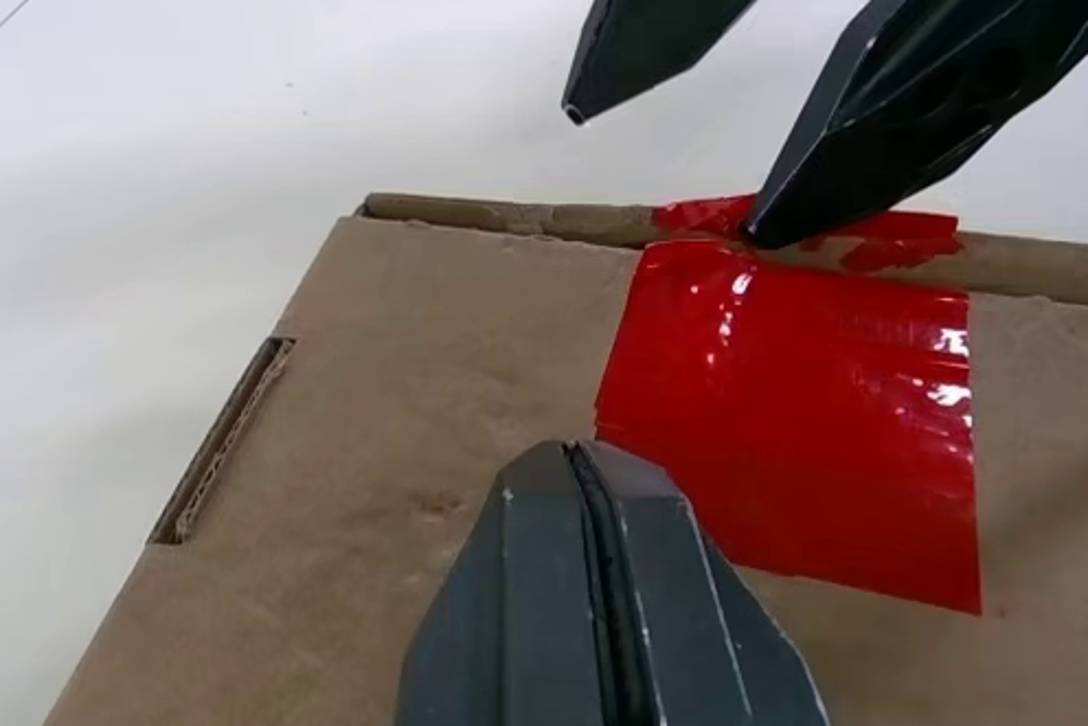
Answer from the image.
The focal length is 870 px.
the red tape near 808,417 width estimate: 5 centimeters
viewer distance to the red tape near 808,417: 11 centimeters
